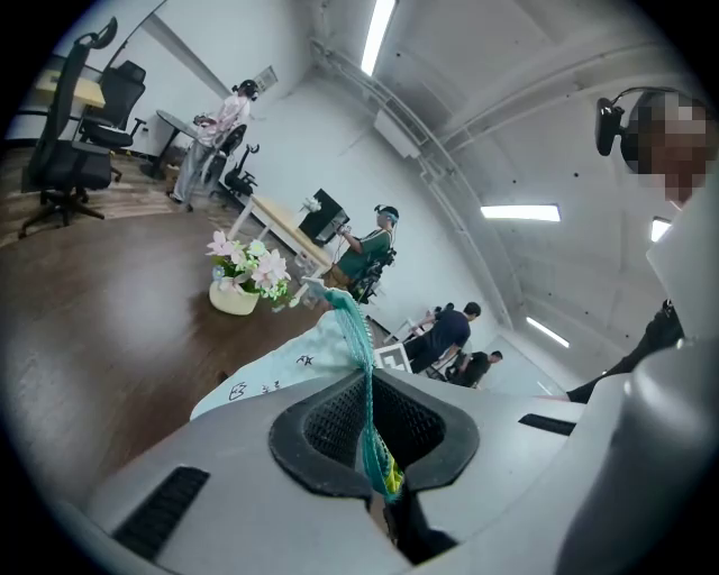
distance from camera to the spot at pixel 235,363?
From the lens, the spot at pixel 235,363 is about 0.29 metres away.
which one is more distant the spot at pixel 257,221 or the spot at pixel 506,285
Measured from the camera, the farther of the spot at pixel 257,221 and the spot at pixel 506,285 is the spot at pixel 506,285.
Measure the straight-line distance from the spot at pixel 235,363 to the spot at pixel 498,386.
As the crow flies, the spot at pixel 235,363 to the spot at pixel 498,386 is 5.57 metres.
